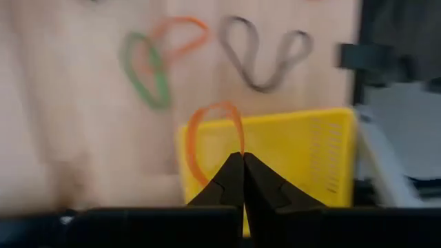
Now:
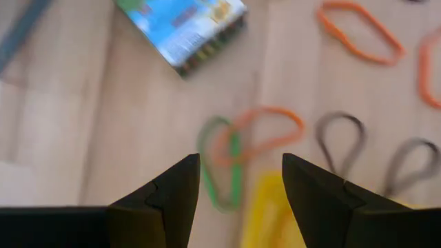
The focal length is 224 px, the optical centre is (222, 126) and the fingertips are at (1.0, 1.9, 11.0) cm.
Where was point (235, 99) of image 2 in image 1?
[145, 14]
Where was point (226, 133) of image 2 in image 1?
[145, 47]
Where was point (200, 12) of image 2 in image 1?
out of view
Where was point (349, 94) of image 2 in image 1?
out of view
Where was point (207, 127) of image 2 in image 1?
[127, 43]
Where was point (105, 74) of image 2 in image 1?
out of view
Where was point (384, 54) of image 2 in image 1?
out of view
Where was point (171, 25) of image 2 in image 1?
out of view
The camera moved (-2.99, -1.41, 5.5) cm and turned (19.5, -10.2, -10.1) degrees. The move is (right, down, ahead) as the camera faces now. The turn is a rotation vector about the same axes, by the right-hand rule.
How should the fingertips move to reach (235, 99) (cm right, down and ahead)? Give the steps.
In image 1: (145, 14)
Lens distortion: small
With the camera's turn undone = (145, 14) rotated by (-19.5, 10.2, 10.1) degrees = (205, 94)
Shift in x = 205 - 235 = -30 px
Pixels from centre = 205 - 222 = -17 px
Depth = (focal length × move right - pixels from centre × move ahead) / shift = (224 × (-2.99) - (-17) × 5.5) / (-30) = (-669.76 - (-93.5)) / (-30) = -576.26 / (-30) = 19.2 cm
Right of the camera = (x - centre x) × depth / focal length = (235 - 222) × 19.2 / 224 = 1.1 cm
Down from the camera = (y - centre y) × depth / focal length = (99 - 126) × 19.2 / 224 = -2.3 cm
From the fingertips = (right, down, depth) - fingertips = (1.1, -2.3, 19.2) - (1.0, 1.9, 11.0) = (0.1, -4.2, 8.2) cm
Between the fingers? no
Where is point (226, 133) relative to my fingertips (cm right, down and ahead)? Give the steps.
In image 1: (145, 47)
Lens distortion: small
With the camera's turn undone = (145, 47) rotated by (-19.5, 10.2, 10.1) degrees = (198, 120)
Shift in x = 198 - 226 = -28 px
Pixels from centre = 198 - 222 = -24 px
Depth = (focal length × move right - pixels from centre × move ahead) / shift = (224 × (-2.99) - (-24) × 5.5) / (-28) = (-669.76 - (-132)) / (-28) = -537.76 / (-28) = 19.2 cm
Right of the camera = (x - centre x) × depth / focal length = (226 - 222) × 19.2 / 224 = 0.3 cm
Down from the camera = (y - centre y) × depth / focal length = (133 - 126) × 19.2 / 224 = 0.6 cm
From the fingertips = (right, down, depth) - fingertips = (0.3, 0.6, 19.2) - (1.0, 1.9, 11.0) = (-0.7, -1.3, 8.2) cm
Between the fingers? no
